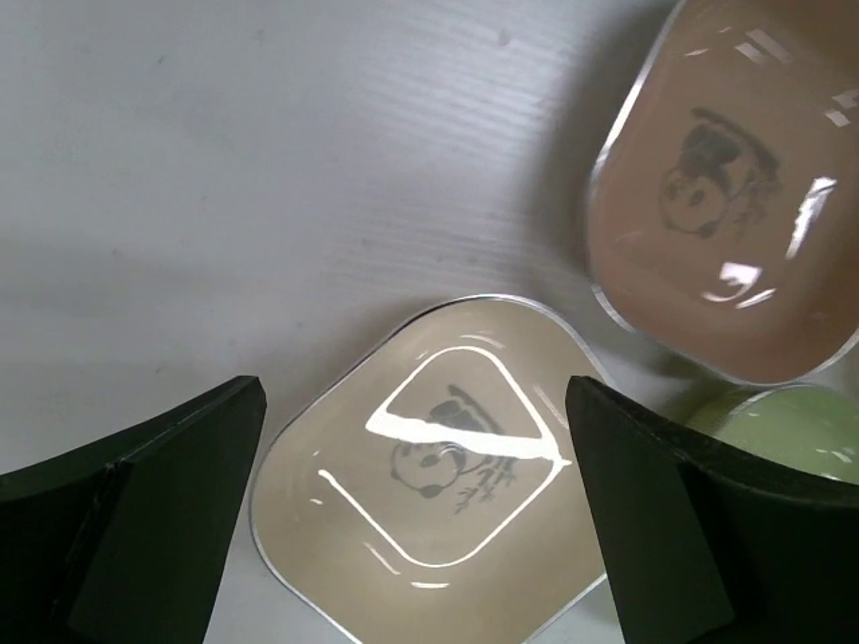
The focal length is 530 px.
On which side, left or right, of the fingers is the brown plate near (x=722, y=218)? right
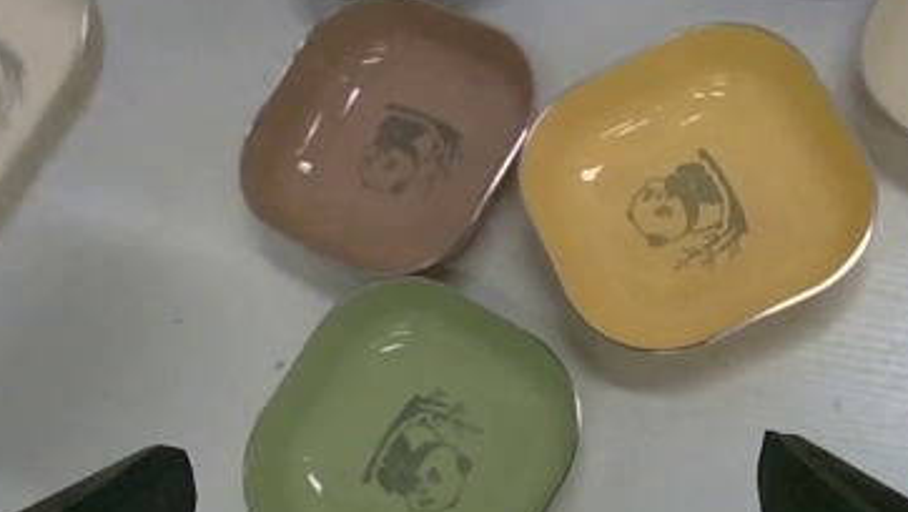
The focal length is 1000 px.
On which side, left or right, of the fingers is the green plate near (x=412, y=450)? left
